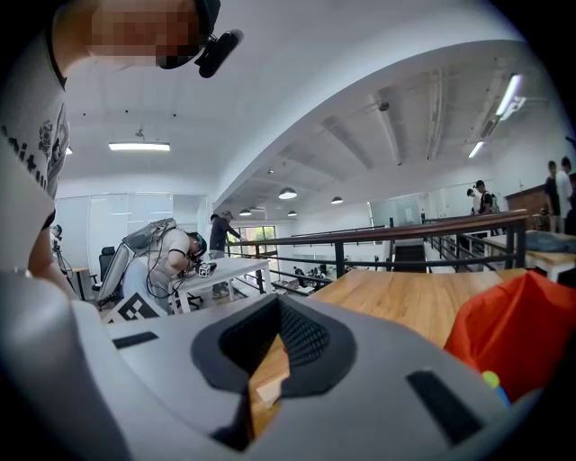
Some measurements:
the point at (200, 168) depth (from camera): 3.10 m.
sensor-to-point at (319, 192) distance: 6.48 m.
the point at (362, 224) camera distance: 5.21 m.
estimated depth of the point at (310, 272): 6.57 m.
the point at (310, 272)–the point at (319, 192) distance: 4.03 m.
